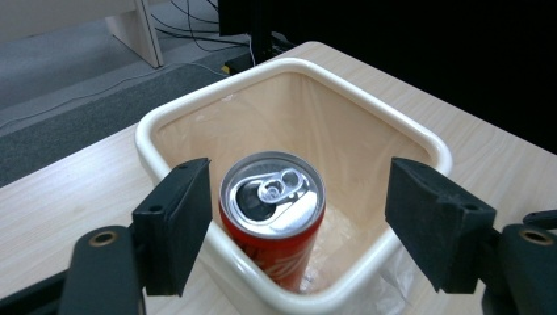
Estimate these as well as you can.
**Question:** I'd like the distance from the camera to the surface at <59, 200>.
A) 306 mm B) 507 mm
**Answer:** A) 306 mm

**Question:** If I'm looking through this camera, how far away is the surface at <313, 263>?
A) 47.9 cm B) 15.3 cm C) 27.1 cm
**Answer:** C) 27.1 cm

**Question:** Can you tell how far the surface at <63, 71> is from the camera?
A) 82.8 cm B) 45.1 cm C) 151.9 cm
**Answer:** C) 151.9 cm

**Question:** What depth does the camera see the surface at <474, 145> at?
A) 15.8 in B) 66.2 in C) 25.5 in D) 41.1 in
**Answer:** A) 15.8 in

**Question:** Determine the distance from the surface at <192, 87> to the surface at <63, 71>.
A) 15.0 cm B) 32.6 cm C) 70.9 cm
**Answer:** C) 70.9 cm

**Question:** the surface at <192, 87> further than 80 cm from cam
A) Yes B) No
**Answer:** A) Yes

